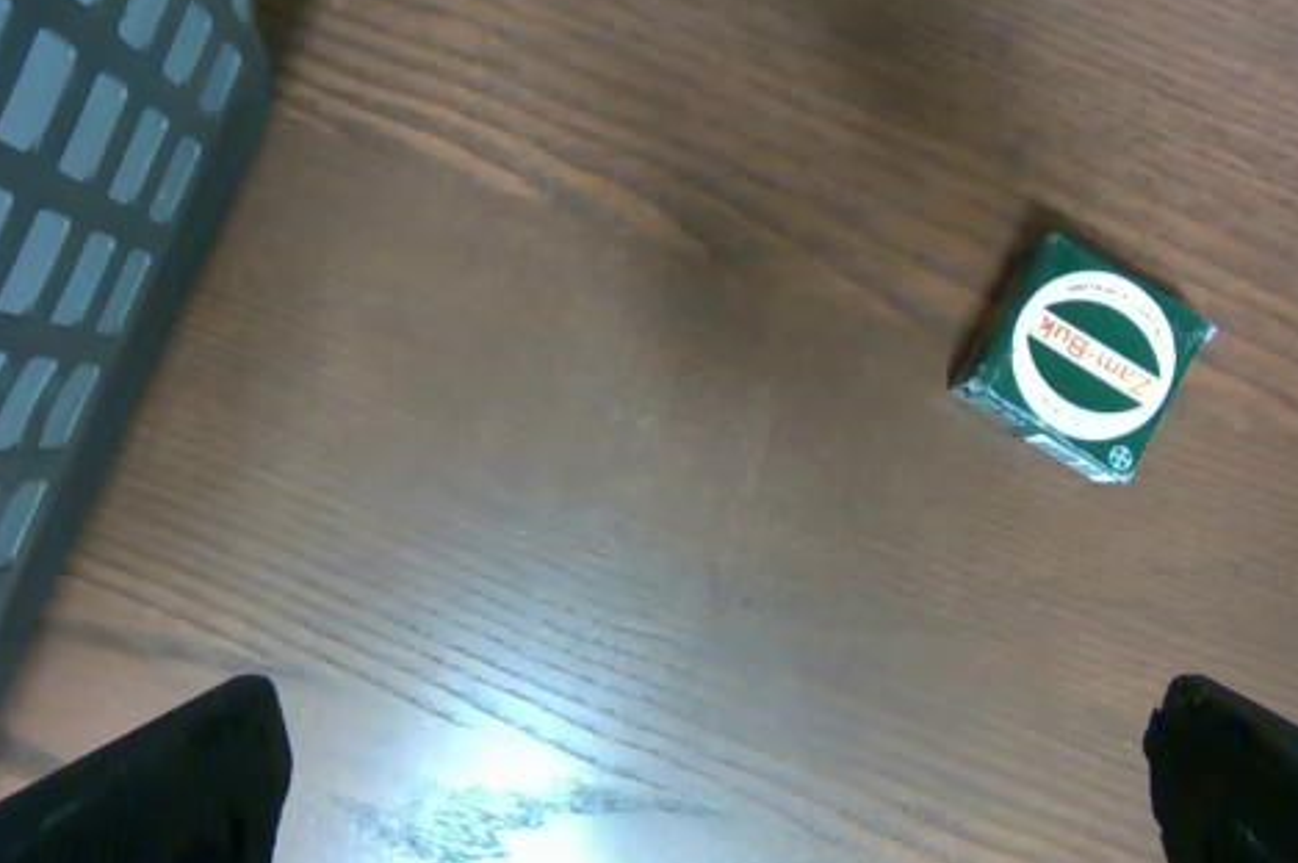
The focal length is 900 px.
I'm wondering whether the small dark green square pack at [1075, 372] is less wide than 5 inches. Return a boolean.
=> True
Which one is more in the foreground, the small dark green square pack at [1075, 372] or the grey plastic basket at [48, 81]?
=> grey plastic basket
